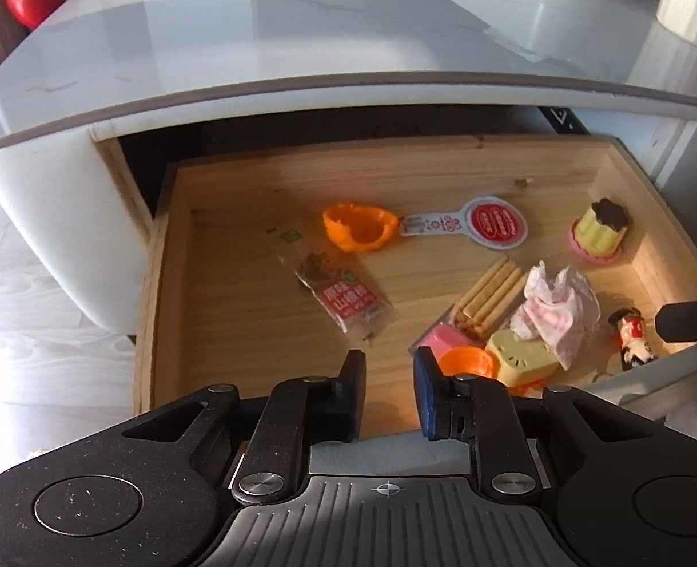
> what depth is the surface at <48, 336> at
Answer in inches. Roughly is fine.
19 inches
> Roughly how far is the surface at <48, 336> from the surface at <438, 201> in the actual scene, in inches? Roughly is fine.
21 inches
> what is distance of the surface at <445, 95> to the camera
Answer in inches. Roughly is fine.
8 inches
